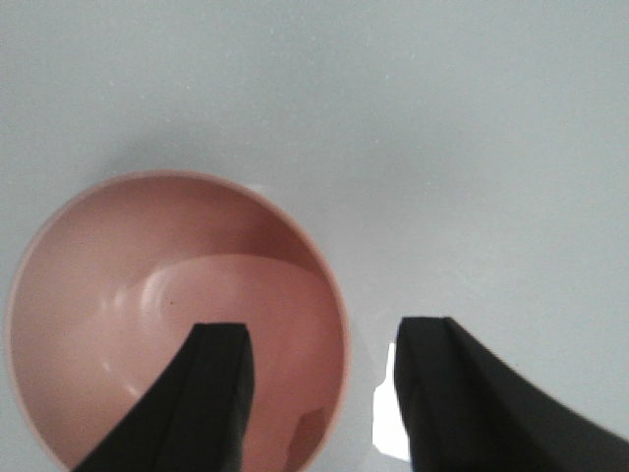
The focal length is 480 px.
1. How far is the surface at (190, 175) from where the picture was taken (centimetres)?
The camera sees the surface at (190, 175) at a depth of 18.0 centimetres.
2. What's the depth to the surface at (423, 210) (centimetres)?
In this image, the depth of the surface at (423, 210) is roughly 23.0 centimetres.
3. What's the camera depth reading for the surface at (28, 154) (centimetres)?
Along the camera's viewing axis, the surface at (28, 154) is 24.5 centimetres out.
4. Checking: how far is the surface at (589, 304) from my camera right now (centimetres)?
The surface at (589, 304) is at a depth of 22.5 centimetres.
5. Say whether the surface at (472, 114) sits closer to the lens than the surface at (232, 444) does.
No
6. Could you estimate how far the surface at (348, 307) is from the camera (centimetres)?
The surface at (348, 307) has a depth from the camera of 23.4 centimetres.
